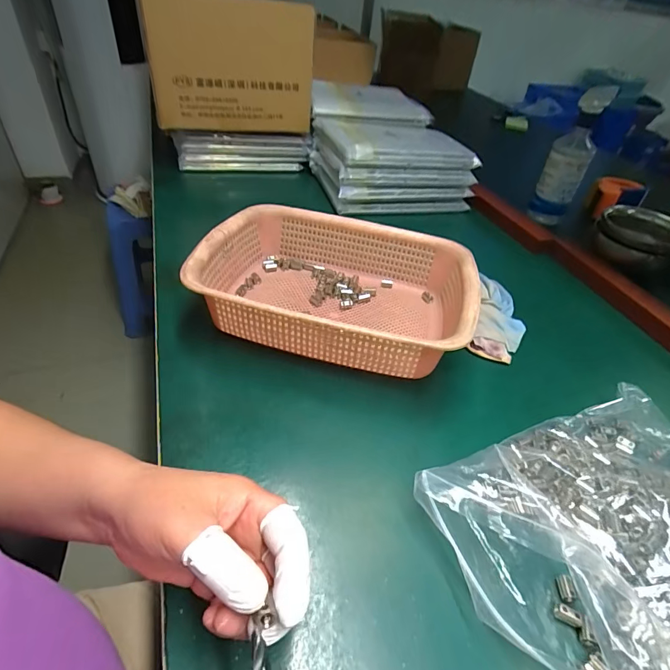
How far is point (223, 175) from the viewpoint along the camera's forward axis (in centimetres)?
80.7

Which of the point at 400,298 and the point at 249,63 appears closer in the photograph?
the point at 400,298

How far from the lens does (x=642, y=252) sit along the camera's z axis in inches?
23.32

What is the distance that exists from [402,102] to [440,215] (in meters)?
0.243

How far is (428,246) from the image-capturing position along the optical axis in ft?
1.657

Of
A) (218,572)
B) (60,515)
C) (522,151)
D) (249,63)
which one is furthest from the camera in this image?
(522,151)

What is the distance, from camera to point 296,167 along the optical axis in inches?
32.77

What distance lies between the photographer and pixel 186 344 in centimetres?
43.9

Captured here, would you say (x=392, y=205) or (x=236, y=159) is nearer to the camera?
(x=392, y=205)

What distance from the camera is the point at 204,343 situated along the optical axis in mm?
443

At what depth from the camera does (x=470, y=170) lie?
716mm

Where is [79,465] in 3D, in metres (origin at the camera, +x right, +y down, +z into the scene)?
(-0.156, 0.080, 0.245)

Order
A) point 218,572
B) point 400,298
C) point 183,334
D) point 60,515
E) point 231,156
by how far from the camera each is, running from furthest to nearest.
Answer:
1. point 231,156
2. point 400,298
3. point 183,334
4. point 60,515
5. point 218,572

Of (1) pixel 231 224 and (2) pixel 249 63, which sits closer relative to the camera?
(1) pixel 231 224

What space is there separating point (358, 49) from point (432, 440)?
914mm

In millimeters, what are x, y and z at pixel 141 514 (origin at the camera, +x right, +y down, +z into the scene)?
(-97, 90, 202)

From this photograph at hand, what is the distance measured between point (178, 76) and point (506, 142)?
3.416ft

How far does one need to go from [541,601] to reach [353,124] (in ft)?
2.476

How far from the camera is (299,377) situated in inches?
15.97

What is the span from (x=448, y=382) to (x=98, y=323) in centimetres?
242.1

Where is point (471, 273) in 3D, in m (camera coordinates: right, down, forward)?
(0.150, -0.067, 0.442)

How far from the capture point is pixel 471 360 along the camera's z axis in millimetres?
456

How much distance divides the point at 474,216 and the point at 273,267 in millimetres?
425
